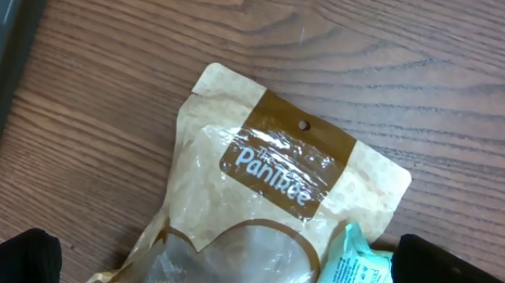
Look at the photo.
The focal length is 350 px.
What's the depth of the brown Panitee snack bag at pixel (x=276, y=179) in this frame? Use cm. Roughly is fine.
=> around 22 centimeters
Relative to where the hand is now, is the brown Panitee snack bag left or right?
=> right
